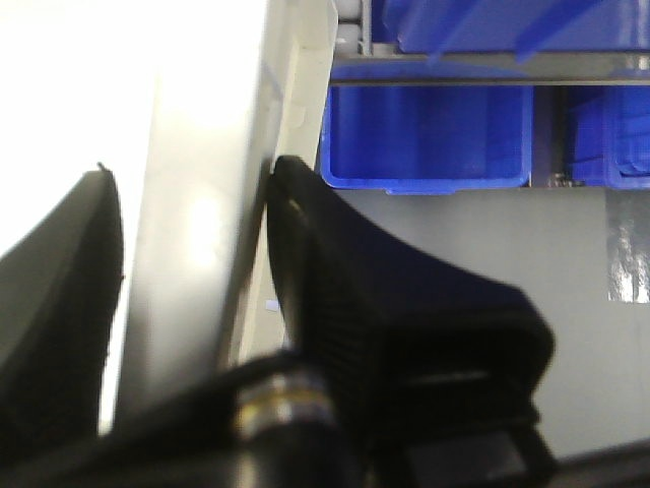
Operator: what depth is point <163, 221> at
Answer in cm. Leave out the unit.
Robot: 10.1
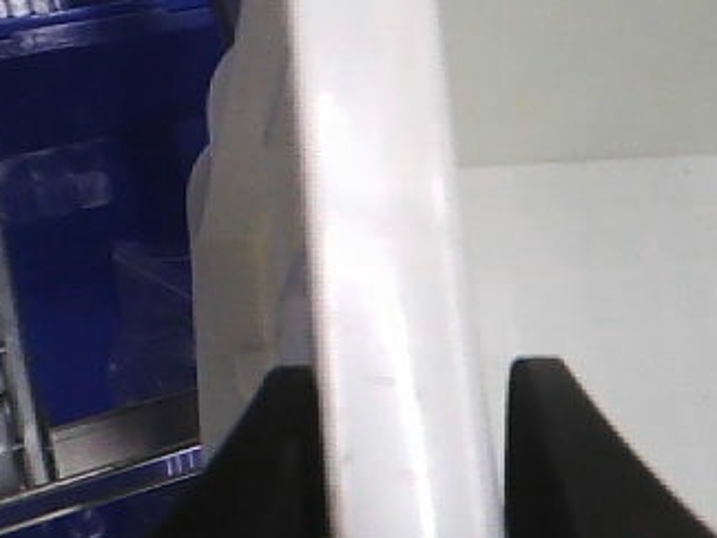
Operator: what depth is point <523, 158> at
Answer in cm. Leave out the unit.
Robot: 34.0
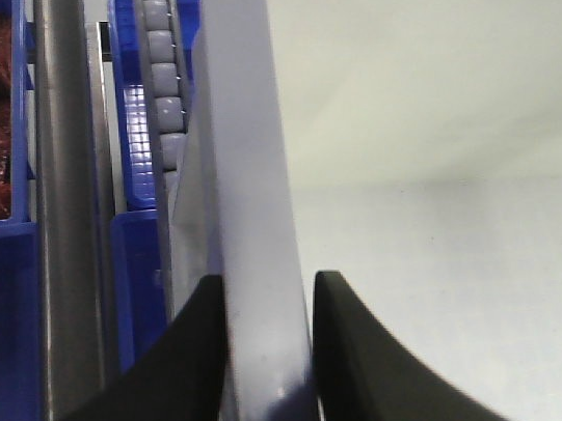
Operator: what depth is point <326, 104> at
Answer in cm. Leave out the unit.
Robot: 25.7
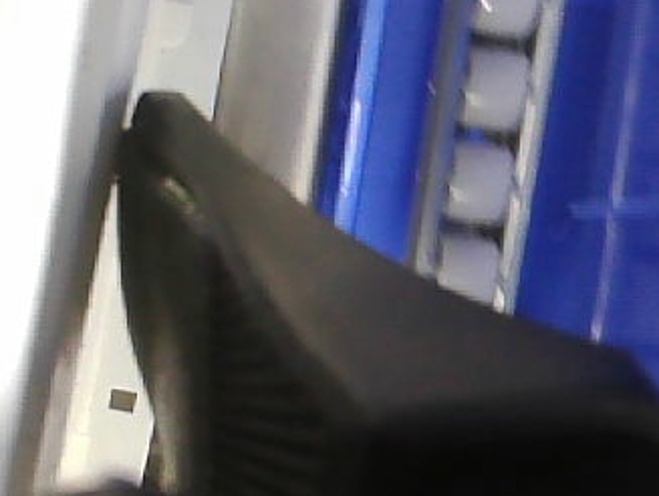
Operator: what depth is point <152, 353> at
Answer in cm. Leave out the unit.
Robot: 11.3
